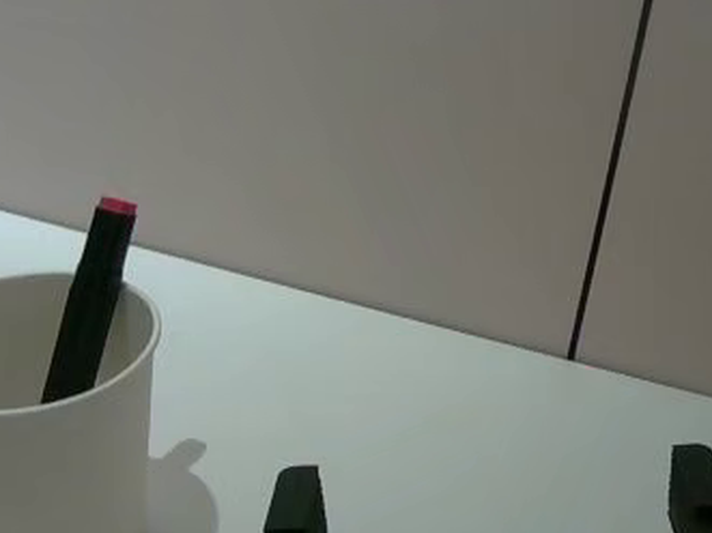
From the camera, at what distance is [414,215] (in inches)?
20.16

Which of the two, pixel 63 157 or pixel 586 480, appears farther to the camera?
pixel 63 157

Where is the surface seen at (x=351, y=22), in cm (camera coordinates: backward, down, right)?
(-46.7, -13.5, -0.2)

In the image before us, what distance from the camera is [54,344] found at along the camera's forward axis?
355 millimetres

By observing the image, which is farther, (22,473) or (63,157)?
(63,157)

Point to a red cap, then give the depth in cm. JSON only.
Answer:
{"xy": [117, 207], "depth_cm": 35.2}

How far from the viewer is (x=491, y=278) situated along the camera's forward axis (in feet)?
1.68

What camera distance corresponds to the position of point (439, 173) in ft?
1.61

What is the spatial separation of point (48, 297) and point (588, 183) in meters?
0.28

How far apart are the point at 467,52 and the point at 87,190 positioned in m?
0.29

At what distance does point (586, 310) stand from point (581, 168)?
0.09 meters

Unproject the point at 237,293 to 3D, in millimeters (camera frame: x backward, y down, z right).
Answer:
(-565, 17, -75)

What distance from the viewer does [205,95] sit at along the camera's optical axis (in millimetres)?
528

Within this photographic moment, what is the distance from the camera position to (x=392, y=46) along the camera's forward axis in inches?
18.27

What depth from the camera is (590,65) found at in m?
0.42

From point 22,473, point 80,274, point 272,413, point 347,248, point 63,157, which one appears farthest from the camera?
point 63,157

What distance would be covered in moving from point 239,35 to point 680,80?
0.821 ft

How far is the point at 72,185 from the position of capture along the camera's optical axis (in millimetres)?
602
